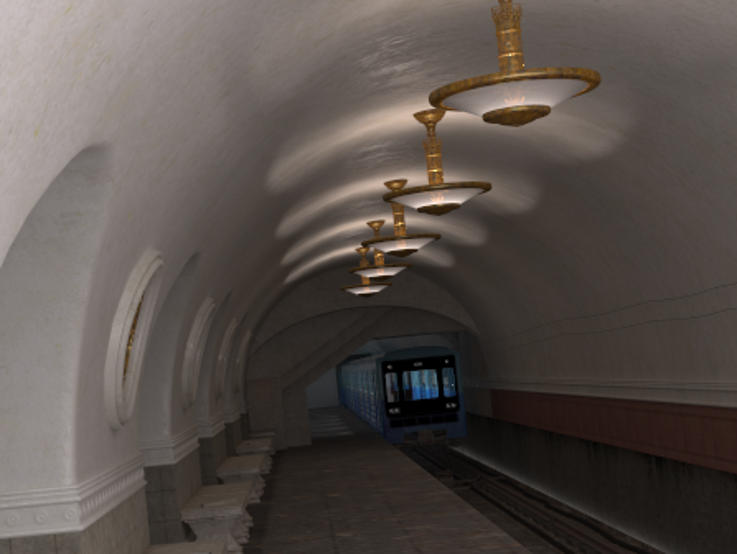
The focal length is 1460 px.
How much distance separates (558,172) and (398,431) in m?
22.3

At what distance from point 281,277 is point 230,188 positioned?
14.3 metres

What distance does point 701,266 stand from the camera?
14.5 m

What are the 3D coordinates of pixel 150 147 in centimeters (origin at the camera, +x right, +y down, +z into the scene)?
(-115, -68, 773)

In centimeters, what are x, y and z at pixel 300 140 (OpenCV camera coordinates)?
(-58, -115, 1250)

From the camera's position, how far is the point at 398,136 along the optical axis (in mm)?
14775

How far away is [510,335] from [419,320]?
22.3 feet

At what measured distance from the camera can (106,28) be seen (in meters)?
5.47

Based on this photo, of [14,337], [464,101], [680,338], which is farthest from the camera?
[680,338]

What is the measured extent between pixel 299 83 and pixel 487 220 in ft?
36.9

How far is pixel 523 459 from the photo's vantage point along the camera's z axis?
30.0 meters

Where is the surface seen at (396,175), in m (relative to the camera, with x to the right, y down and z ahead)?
(0.33, -1.22, 17.91)

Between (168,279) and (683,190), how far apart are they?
16.1 ft

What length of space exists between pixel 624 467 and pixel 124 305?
1276 centimetres

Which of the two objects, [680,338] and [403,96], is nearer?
[403,96]

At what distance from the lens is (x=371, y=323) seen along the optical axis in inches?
1385

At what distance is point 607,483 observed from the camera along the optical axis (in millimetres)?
21796

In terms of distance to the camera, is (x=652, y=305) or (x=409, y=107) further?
(x=652, y=305)

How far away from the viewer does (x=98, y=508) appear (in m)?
8.71

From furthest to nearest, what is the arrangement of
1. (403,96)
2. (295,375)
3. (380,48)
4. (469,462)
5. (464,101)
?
(469,462) > (295,375) > (403,96) > (380,48) > (464,101)

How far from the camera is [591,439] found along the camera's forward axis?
22.2 m

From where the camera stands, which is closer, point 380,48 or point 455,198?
point 380,48

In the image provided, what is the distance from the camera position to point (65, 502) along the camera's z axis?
7.96 m
